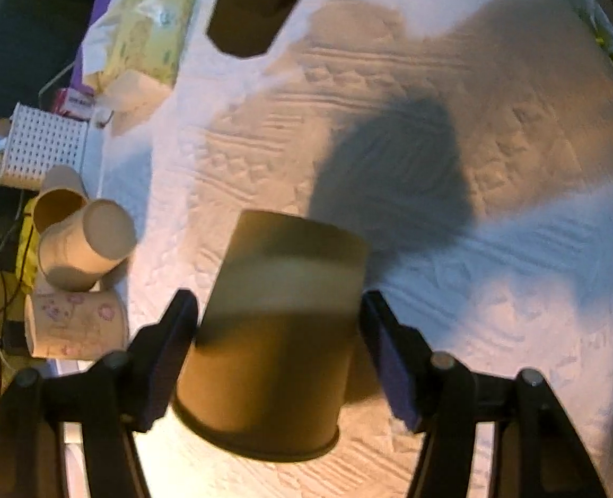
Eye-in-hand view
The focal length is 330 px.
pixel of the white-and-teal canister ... white-and-teal canister not found
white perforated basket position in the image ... (45, 143)
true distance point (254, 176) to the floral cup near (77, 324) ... 7.5 in
